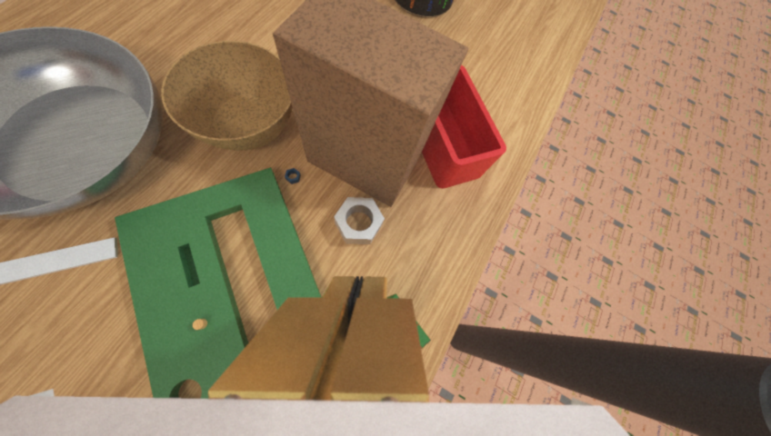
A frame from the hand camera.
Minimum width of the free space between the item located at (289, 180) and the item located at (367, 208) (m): 0.05
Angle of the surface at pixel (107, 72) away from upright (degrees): 48
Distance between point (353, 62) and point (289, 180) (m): 0.14
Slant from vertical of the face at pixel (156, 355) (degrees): 90
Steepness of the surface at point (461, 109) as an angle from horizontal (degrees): 90
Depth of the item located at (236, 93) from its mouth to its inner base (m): 0.05
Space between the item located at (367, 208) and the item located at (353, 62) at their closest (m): 0.01
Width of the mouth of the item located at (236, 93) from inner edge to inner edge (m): 0.10
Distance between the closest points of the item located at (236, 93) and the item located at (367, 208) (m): 0.08
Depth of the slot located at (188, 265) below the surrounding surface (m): 0.01
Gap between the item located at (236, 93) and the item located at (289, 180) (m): 0.03
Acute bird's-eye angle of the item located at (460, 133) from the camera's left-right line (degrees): 70
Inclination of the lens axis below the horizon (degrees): 70
